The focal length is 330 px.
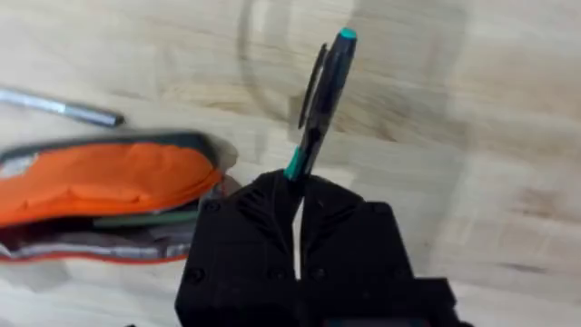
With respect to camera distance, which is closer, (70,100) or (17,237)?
(17,237)

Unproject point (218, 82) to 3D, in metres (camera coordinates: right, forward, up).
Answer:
(-0.063, 0.274, 0.063)

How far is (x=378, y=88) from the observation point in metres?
0.26

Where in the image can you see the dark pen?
[320, 100]

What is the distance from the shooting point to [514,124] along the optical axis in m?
0.26

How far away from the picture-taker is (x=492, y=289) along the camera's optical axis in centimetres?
33.9

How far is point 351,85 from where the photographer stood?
26.4cm

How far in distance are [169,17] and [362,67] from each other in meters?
0.15

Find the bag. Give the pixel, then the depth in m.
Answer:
(100, 196), 0.216 m

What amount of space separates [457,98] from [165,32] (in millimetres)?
234

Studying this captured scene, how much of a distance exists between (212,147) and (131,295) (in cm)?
23.4

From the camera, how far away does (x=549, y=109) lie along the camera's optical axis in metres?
0.26

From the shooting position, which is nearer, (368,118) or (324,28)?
(324,28)

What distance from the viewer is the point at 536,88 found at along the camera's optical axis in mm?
250

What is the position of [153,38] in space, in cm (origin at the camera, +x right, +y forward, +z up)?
(-11.1, 26.3, 9.6)

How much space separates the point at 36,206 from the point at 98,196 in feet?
0.14

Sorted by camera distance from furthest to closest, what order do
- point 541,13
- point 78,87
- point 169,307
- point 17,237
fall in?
point 169,307 → point 78,87 → point 17,237 → point 541,13

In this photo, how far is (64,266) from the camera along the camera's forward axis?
386mm

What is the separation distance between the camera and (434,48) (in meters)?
0.25
